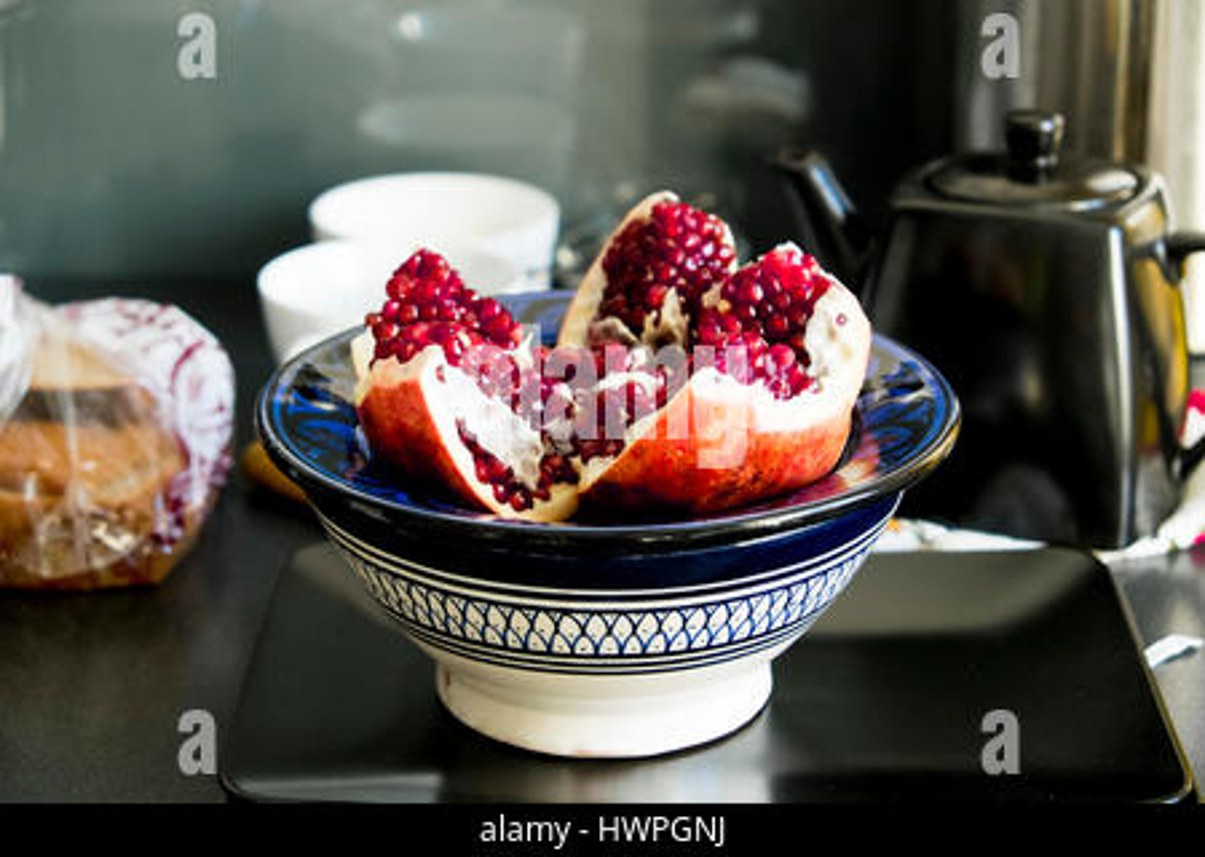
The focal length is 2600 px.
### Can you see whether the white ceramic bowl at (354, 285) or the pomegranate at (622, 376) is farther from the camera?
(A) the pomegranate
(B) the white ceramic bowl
(B) the white ceramic bowl

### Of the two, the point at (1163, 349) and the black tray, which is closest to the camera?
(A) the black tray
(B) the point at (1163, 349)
(A) the black tray

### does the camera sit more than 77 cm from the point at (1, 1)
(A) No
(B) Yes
(B) Yes

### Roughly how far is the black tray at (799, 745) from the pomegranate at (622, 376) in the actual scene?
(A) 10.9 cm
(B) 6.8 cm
(A) 10.9 cm

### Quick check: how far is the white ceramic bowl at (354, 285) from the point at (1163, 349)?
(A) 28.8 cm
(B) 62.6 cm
(A) 28.8 cm

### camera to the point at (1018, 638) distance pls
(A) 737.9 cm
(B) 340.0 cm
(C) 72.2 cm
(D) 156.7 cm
(C) 72.2 cm

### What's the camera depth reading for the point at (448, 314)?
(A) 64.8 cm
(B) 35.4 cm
(A) 64.8 cm

